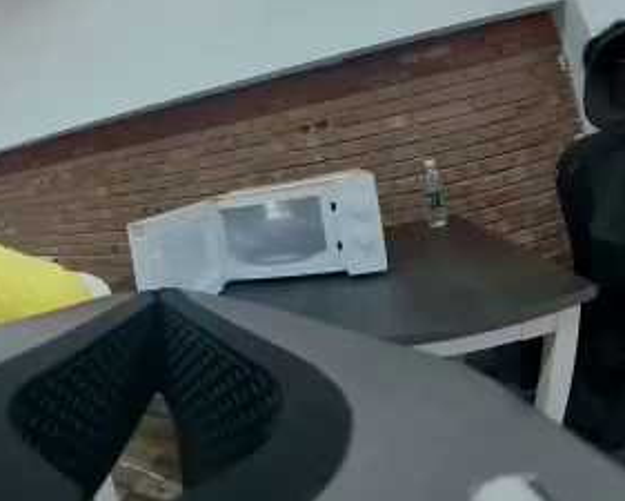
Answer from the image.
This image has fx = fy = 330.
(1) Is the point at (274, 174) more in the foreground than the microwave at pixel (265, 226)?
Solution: No
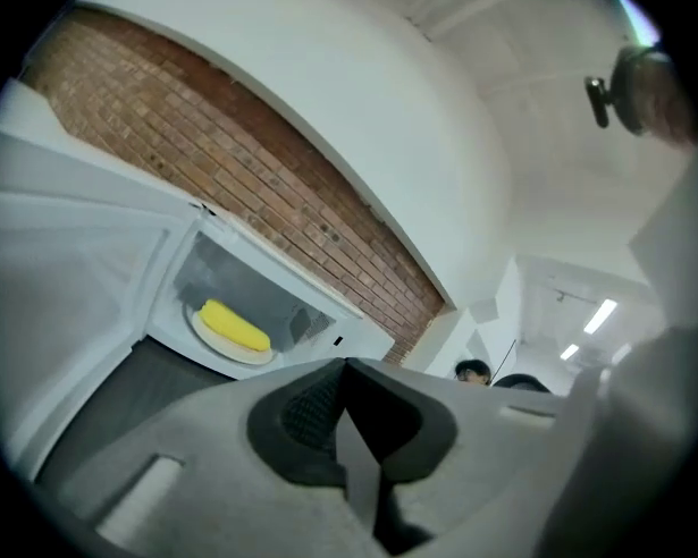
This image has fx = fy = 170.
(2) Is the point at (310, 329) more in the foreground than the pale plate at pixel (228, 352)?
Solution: No
